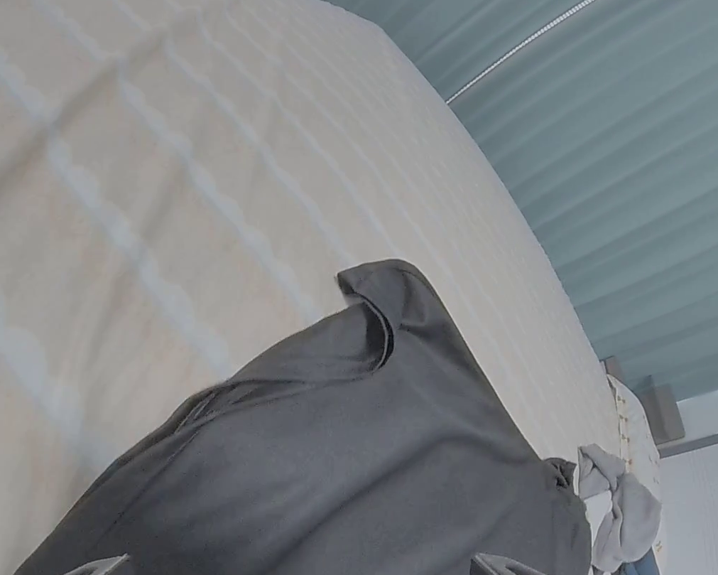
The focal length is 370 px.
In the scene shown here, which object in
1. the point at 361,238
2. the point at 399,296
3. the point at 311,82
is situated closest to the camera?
the point at 399,296

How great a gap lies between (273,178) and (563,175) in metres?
1.430

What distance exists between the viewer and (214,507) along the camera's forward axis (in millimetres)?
128

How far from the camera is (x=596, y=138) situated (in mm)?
1273

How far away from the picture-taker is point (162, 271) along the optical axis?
0.574ft

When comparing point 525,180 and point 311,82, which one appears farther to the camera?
point 525,180

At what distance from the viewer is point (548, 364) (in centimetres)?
64.1

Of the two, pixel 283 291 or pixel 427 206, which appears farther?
pixel 427 206

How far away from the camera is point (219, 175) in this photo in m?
0.240

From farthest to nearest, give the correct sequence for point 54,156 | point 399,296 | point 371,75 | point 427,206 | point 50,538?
point 371,75, point 427,206, point 399,296, point 54,156, point 50,538

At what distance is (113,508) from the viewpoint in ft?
0.325

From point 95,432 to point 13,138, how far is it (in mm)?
162

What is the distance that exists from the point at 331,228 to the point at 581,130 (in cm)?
140.8

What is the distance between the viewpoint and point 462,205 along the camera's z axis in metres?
0.642

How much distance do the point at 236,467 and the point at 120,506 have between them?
56mm

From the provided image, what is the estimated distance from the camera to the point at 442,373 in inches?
12.30

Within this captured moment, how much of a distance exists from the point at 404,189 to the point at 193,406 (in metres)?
0.385

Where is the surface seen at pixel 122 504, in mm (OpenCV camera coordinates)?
(-88, 77, 102)

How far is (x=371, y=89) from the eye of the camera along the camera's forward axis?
610 millimetres

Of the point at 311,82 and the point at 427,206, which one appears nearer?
the point at 311,82

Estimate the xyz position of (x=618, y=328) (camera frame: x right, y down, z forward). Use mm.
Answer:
(1175, 123, 1514)

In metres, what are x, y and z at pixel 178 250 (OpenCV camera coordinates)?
(-0.096, -0.024, 0.188)

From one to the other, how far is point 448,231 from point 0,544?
1.755 ft
